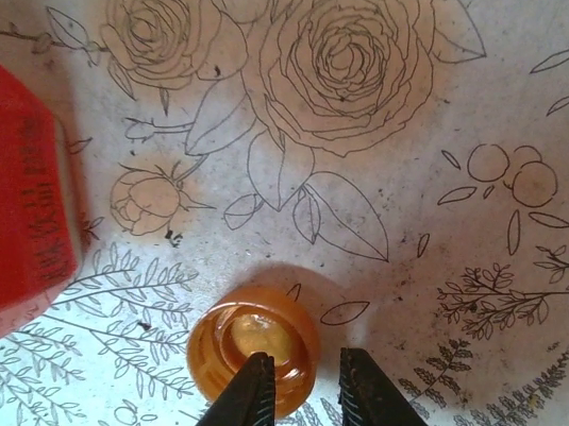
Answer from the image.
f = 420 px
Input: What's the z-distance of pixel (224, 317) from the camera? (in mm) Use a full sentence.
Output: Pixel (224, 317) is at a depth of 102 millimeters.
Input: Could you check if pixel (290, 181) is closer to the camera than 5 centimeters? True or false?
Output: false
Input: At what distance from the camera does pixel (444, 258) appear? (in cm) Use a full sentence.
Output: The distance between the lens and pixel (444, 258) is 9.1 centimeters.
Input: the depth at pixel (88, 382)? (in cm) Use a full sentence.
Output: The camera is separated from pixel (88, 382) by 11.9 centimeters.
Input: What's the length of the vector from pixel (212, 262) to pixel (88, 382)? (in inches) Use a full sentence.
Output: The distance of pixel (212, 262) from pixel (88, 382) is about 2.2 inches.
